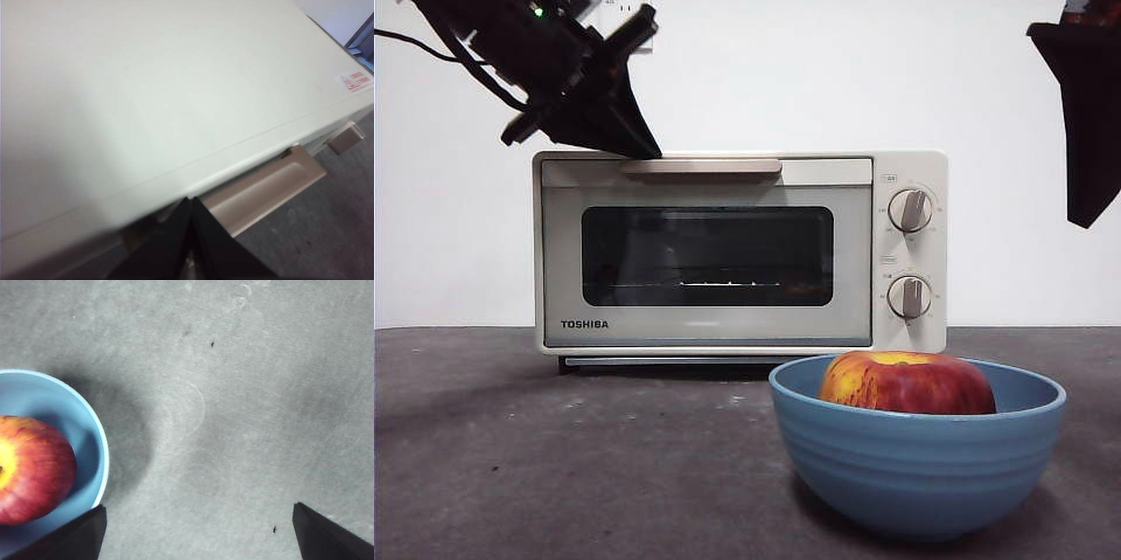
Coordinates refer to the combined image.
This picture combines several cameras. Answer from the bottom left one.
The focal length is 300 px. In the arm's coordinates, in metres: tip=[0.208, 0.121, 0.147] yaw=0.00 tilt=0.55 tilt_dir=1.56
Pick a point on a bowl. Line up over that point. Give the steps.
Bowl: at (105, 456)
Going straight down, the gripper lands at: (198, 503)
Gap right in the image: about -0.060 m
Gap up in the image: about 0.030 m
Image right, in the arm's axes = (cos(yaw), sin(yaw)) = (cos(0.00), sin(0.00)) = (1.000, 0.000)
Image up, in the arm's axes = (-sin(yaw), cos(yaw)) = (0.000, 1.000)
Move = gap right * image right + gap up * image up = -0.060 * (1.000, 0.000) + 0.030 * (0.000, 1.000) = (-0.060, 0.030) m
Target = tip + move = (0.208, 0.121) + (-0.060, 0.030) = (0.148, 0.151) m
Distance to move = sqrt((-0.060)^2 + 0.030^2) = 0.067 m
Lined up before moving (within 0.02 m)? 0.067 >= 0.02, so no
